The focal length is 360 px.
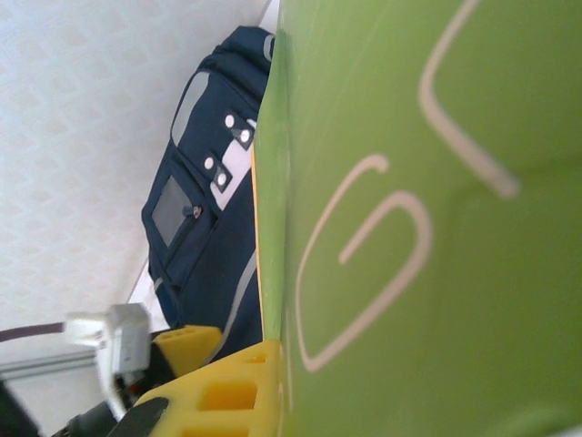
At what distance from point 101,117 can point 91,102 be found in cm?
2.6

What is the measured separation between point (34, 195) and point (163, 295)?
0.867ft

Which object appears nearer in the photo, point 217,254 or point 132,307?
point 132,307

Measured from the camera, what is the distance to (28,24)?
0.39 meters

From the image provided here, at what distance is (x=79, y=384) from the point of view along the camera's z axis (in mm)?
882

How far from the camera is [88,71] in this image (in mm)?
448

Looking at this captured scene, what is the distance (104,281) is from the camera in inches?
29.57

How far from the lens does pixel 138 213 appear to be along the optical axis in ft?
2.15

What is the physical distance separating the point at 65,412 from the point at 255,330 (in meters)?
0.79

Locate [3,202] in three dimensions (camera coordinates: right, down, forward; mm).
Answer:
(-431, -23, 523)

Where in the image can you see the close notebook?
[437,228]

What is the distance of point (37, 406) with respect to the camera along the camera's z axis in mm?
811

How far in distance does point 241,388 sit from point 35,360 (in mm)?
1050

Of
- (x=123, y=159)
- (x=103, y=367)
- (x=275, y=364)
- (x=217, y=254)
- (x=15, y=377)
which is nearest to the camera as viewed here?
(x=275, y=364)

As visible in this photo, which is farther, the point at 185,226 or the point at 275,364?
the point at 185,226

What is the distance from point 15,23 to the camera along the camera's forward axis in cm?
38.4

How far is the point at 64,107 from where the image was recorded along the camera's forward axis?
46.7cm

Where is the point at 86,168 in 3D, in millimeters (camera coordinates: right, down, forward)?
(-318, -76, 543)
